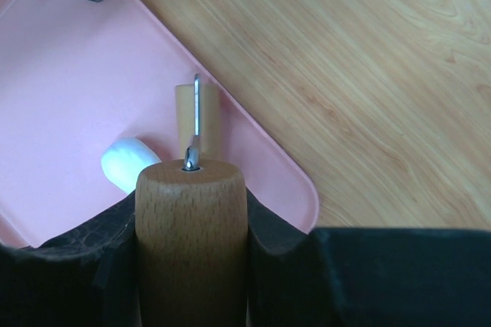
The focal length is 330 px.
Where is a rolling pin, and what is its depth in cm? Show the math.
Position in the image: (191, 189)
Edges: (135, 225), (247, 225)
Span in the image = 247 - 135 = 112 px
True span: about 3.0 cm
Depth = focal length * true span / span in the image = 330 * 3.0 / 112 = 8.8 cm
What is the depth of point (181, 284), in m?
0.083
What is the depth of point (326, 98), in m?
0.253
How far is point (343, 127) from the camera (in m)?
0.253
